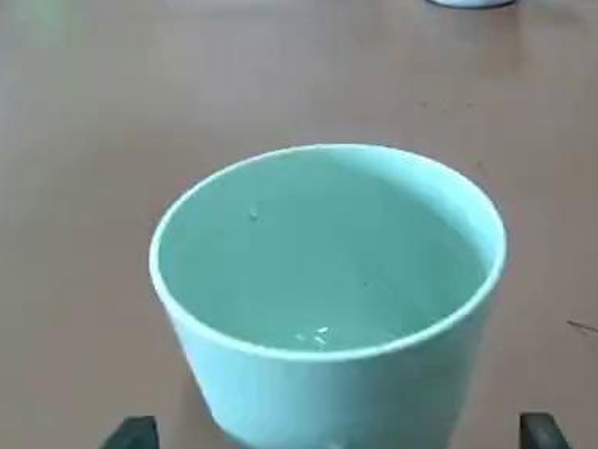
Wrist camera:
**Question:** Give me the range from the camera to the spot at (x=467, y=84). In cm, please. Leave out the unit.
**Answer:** 40.1

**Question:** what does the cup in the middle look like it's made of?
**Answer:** it looks like it's made of plastic.

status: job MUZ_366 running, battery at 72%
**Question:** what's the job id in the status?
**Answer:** it's MUZ_366

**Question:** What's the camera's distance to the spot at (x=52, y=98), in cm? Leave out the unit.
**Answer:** 41.8

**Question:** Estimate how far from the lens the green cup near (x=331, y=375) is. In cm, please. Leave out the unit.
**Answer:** 10.7

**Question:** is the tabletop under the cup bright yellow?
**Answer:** no, the tabletop is a dull brown.

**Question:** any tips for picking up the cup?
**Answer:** keep it upright and grip it gently

